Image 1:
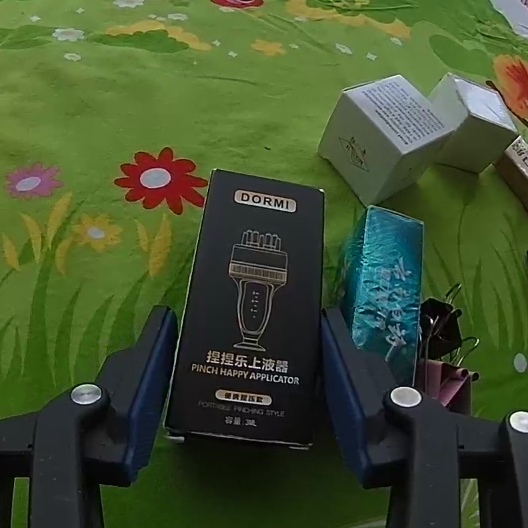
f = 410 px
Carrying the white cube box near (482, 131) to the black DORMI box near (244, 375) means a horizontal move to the left in the frame.
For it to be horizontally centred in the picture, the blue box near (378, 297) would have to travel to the left.
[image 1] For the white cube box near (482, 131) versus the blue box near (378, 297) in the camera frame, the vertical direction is up.
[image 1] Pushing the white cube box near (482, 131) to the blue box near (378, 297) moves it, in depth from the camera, closer
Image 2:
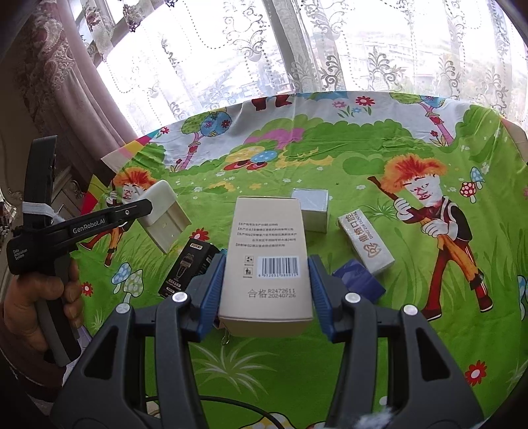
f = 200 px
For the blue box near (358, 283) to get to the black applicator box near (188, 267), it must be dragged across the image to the left.
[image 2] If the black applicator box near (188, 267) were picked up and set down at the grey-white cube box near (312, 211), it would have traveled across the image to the right.
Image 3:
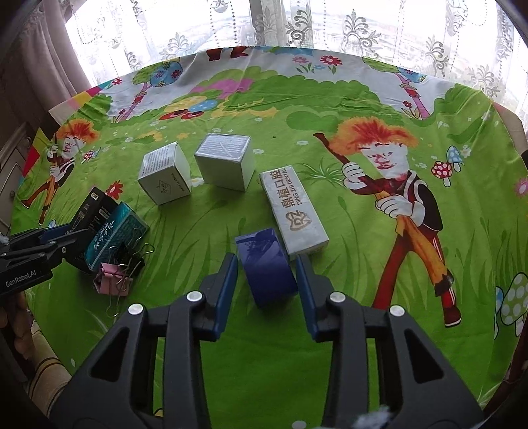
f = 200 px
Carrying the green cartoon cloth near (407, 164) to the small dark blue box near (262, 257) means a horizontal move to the left in the frame.
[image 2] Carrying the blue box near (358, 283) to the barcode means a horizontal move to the left in the frame.
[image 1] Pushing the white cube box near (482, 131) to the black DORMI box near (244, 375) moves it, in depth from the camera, closer
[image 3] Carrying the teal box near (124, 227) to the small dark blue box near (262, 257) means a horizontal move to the right in the frame.
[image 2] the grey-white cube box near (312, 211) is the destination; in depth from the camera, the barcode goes farther
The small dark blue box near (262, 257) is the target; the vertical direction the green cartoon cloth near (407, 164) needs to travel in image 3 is down.
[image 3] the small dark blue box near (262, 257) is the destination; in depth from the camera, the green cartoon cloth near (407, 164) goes closer
